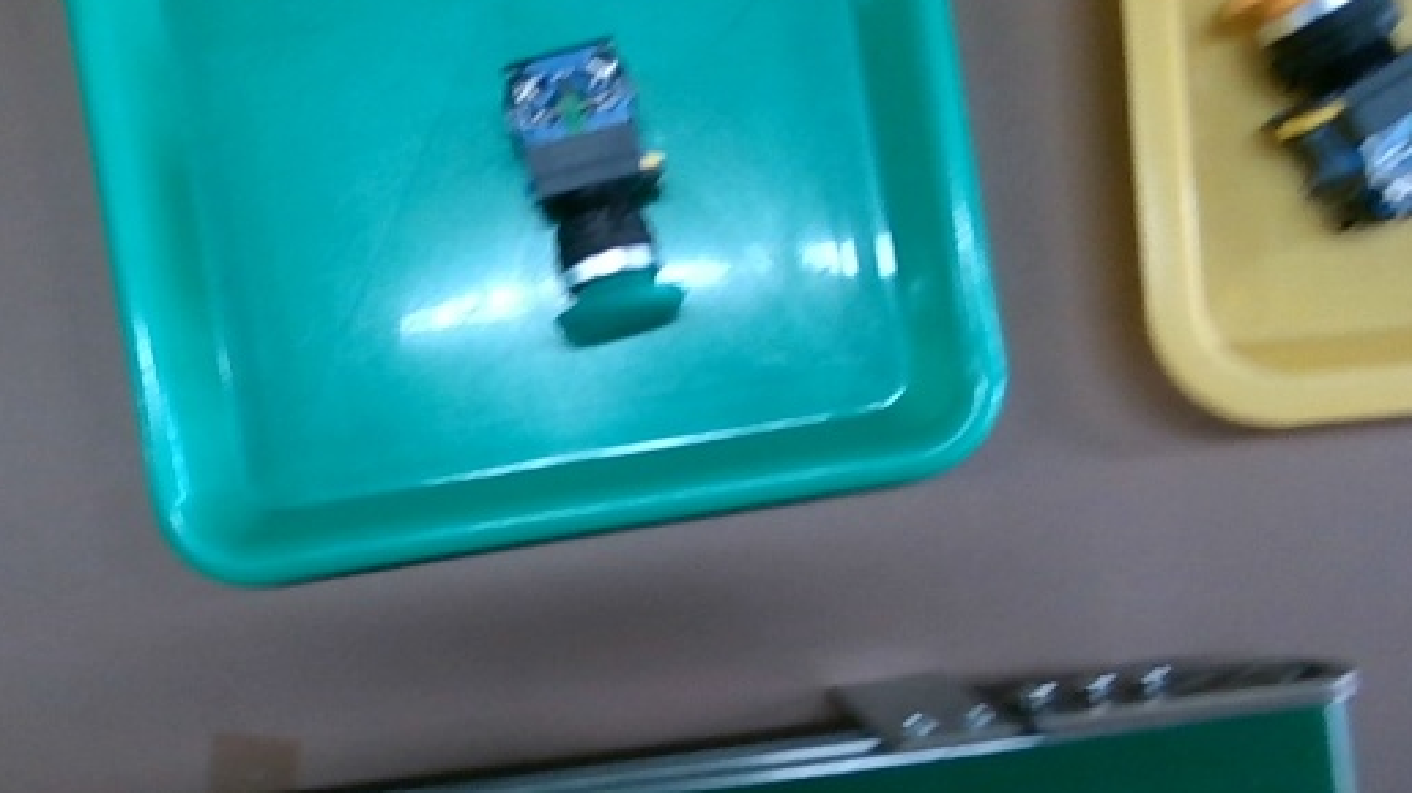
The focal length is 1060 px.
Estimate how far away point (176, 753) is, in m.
0.35
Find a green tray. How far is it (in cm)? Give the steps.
Position in the image: (299, 4)
Opposite edges: (105, 214), (956, 78)
Size in pixels = √((956 - 105)² + (214 - 78)²) = 862 px
Real size ≈ 25.1 cm
Depth = focal length · real size / size in pixels = 1060 · 25.1 / 862 = 30.9 cm
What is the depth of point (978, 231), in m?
0.30
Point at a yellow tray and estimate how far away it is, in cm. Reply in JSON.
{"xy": [1284, 321], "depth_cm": 31.6}
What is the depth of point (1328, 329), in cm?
31.5
